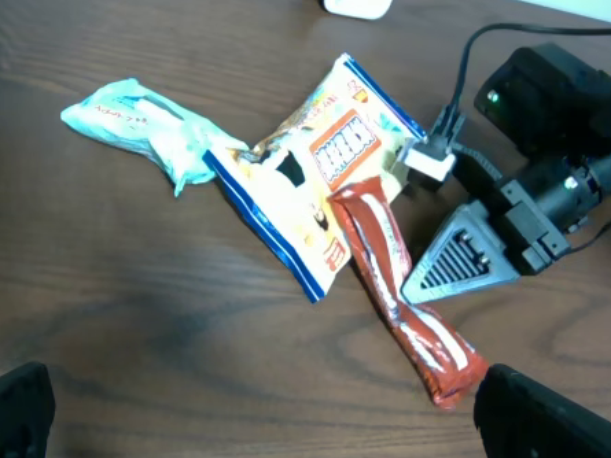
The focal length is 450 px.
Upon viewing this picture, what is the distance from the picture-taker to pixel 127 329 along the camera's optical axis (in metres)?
0.274

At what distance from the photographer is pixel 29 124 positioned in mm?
322

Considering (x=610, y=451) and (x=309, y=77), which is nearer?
(x=610, y=451)

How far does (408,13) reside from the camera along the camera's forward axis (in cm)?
61.2

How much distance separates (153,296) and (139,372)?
1.97 inches

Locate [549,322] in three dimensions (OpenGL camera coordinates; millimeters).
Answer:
(214, -83, -413)

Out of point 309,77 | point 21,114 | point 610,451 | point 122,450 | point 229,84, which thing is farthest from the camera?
point 309,77

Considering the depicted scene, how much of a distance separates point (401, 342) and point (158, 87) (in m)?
0.297

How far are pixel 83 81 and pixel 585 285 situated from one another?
0.502m

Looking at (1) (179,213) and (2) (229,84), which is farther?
(2) (229,84)

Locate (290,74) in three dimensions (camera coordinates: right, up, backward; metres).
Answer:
(-0.017, 0.159, -0.460)

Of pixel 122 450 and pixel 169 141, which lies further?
pixel 169 141

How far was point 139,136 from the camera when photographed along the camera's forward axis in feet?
1.074

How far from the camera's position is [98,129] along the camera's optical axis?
0.328 m

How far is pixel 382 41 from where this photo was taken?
552mm

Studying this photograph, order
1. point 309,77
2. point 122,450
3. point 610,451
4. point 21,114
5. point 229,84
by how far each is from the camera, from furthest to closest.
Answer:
point 309,77
point 229,84
point 21,114
point 122,450
point 610,451

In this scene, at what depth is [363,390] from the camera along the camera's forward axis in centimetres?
31.4

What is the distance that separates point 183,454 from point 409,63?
485 millimetres

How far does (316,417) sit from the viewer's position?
0.957 feet

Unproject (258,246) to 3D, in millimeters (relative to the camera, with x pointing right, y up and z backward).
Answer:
(-37, -13, -341)

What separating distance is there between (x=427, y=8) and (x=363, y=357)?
1.713 feet

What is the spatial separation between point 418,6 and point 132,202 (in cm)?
50.9

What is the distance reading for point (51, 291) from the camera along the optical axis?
26.8cm
